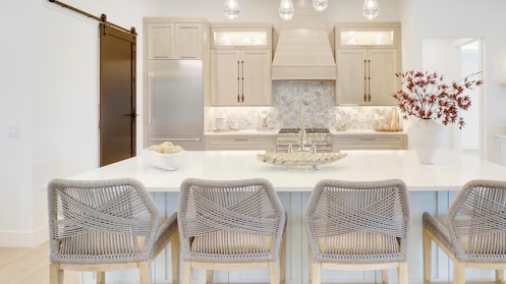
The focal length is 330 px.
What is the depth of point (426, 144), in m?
2.26
